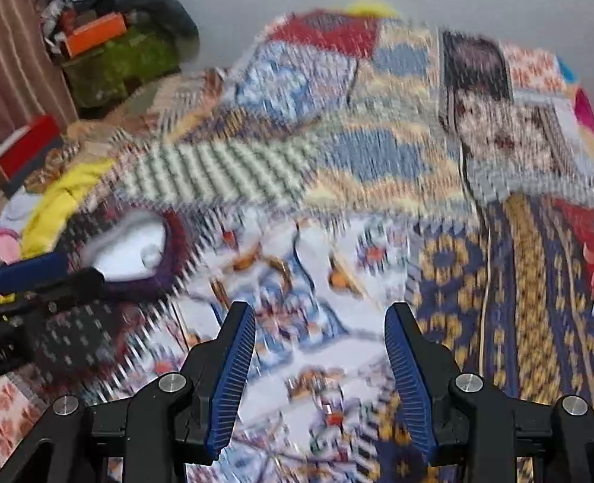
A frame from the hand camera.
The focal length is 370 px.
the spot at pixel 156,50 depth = 1.510 m
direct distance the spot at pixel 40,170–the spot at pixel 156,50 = 0.984 m
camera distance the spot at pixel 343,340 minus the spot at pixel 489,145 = -0.245 m
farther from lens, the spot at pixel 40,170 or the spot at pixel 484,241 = The spot at pixel 40,170
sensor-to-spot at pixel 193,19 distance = 1.518 m
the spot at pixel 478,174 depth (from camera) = 0.422 m
